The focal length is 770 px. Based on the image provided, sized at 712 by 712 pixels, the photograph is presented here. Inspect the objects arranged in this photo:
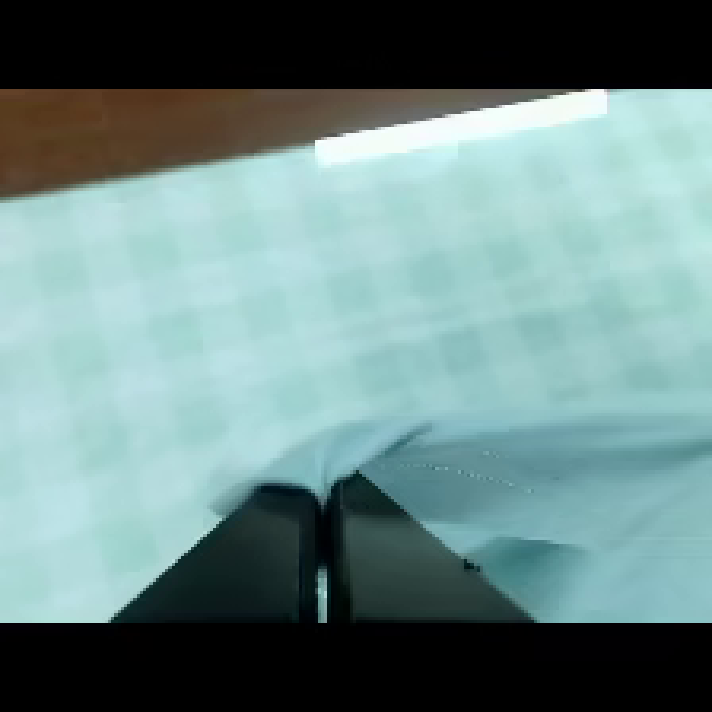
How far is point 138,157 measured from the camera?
0.663 meters

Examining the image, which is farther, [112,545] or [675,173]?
[675,173]

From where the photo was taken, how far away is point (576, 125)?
748 millimetres

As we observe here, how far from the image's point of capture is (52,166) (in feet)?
2.121

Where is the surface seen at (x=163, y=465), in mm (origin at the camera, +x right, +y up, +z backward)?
(-127, -74, -580)

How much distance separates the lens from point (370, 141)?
2.316 ft

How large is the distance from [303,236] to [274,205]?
0.039 meters

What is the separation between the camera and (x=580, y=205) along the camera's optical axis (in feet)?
2.356

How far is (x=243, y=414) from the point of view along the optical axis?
60.3 centimetres

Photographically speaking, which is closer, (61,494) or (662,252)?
(61,494)

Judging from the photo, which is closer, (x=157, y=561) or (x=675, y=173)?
(x=157, y=561)

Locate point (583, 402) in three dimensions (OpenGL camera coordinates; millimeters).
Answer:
(212, -29, -644)

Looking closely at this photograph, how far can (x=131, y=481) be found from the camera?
572 millimetres

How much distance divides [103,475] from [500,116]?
1.616ft

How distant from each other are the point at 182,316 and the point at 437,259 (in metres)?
0.228

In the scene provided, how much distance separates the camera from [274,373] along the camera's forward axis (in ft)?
2.032

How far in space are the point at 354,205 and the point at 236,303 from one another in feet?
0.473

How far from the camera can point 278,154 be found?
2.260 ft

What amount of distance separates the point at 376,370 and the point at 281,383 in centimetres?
8.0

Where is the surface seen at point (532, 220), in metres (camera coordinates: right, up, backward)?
(0.185, 0.136, -0.705)

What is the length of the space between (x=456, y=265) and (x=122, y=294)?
288 mm
